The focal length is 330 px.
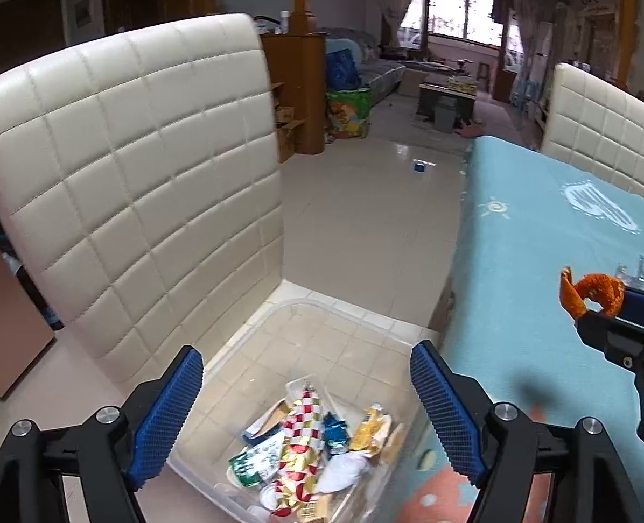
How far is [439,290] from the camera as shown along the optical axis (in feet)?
4.332

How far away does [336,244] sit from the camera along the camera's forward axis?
1.515 meters

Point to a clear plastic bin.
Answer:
(348, 321)

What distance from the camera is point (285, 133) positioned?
2.077 meters

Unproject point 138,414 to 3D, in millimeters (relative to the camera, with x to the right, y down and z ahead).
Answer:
(-47, 40, 69)

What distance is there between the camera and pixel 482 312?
0.229 m

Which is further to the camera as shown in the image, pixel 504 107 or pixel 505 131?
pixel 504 107

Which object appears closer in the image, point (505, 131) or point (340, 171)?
point (340, 171)

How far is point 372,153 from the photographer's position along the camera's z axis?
233.0 cm

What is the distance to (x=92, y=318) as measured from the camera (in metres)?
0.281

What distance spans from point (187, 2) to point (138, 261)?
2392mm

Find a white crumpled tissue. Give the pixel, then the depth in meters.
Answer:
(342, 475), 0.347 meters

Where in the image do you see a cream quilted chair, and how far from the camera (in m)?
[134,196], 0.308 m

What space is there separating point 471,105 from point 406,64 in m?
2.086

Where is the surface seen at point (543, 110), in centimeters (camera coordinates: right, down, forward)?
(317.0, -212.4, 357.2)

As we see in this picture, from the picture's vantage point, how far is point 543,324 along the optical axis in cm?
21.3

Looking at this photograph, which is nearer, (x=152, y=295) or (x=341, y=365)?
(x=152, y=295)

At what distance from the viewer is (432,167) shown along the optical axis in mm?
2213

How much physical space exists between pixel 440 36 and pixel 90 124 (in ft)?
19.665

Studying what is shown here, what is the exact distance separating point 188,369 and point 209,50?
1.268 feet
